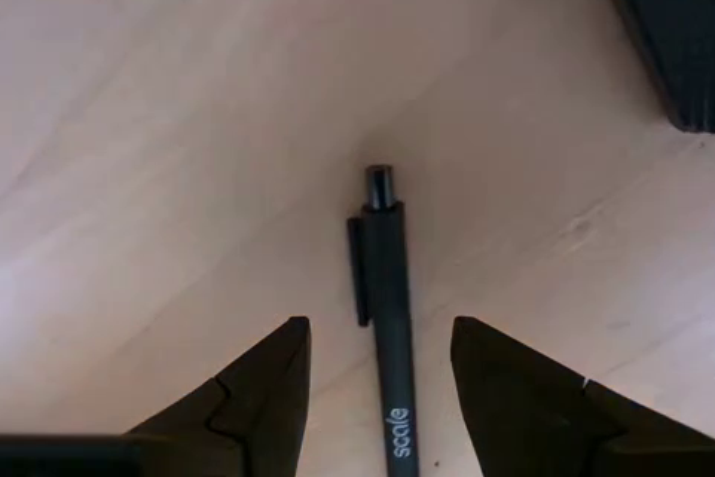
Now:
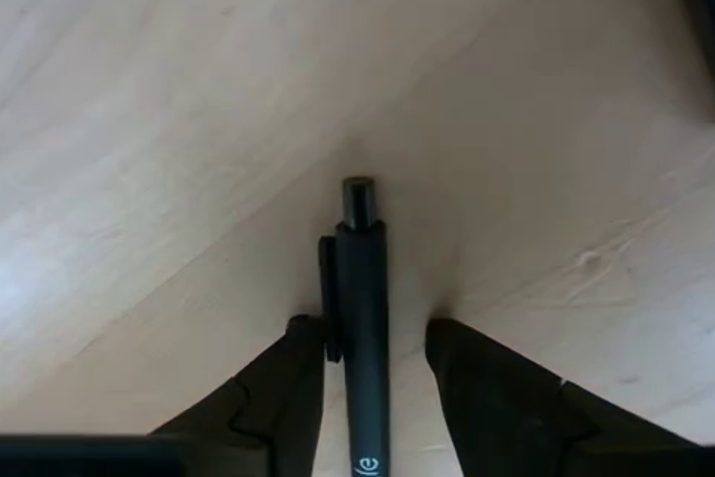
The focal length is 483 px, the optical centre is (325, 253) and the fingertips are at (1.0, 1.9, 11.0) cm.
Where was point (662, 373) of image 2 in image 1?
[645, 317]
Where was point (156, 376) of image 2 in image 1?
[202, 352]
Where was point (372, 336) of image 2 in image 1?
[396, 303]
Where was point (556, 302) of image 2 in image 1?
[554, 261]
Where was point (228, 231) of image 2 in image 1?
[266, 220]
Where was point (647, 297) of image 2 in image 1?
[627, 256]
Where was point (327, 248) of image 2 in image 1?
[354, 227]
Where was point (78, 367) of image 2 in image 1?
[130, 351]
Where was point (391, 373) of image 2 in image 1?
[414, 336]
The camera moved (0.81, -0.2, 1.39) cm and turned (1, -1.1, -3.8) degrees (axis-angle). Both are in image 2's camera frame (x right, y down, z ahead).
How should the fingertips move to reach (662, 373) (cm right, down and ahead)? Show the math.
Same point in image 1: (645, 317)
Lens distortion: small
Corrected for the turn = (645, 317) rotated by (-1, 1.1, 3.8) degrees = (654, 348)
Parallax in y = 348 − 373 = -25 px
Pixels from centre = 348 − 253 = 95 px
Depth = (focal length × move down − pixels from centre × move ahead) / parallax = (483 × (-0.2) − 95 × 1.39) / (-25) = (-96.6 − 132.05) / (-25) = -228.65 / (-25) = 9.1 cm
Right of the camera = (x − centre x) × depth / focal length = (662 − 325) × 9.1 / 483 = 6.3 cm
Down from the camera = (y − centre y) × depth / focal length = (373 − 253) × 9.1 / 483 = 2.3 cm
From the fingertips = (right, down, depth) − fingertips = (6.3, 2.3, 9.1) − (1.0, 1.9, 11.0) = (5.3, 0.4, -1.9) cm
Would the fingertips close on that exact spot? no
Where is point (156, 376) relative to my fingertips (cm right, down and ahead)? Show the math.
Same point in image 1: (202, 352)
Lens distortion: small
Corrected for the turn = (202, 352) rotated by (-1, 1.1, 3.8) degrees = (205, 352)
Parallax in x = 205 − 156 = 49 px
Pixels from centre = 205 − 325 = -120 px
Depth = (focal length × move right − pixels from centre × move ahead) / parallax = (483 × 0.81 − (-120) × 1.39) / 49 = (391.23 − (-166.8)) / 49 = 558.03 / 49 = 11.4 cm
Right of the camera = (x − centre x) × depth / focal length = (156 − 325) × 11.4 / 483 = -4.0 cm
Down from the camera = (y − centre y) × depth / focal length = (376 − 253) × 11.4 / 483 = 2.9 cm
From the fingertips = (right, down, depth) − fingertips = (-4.0, 2.9, 11.4) − (1.0, 1.9, 11.0) = (-5.0, 1.0, 0.4) cm
Would the fingertips close on that exact spot? no
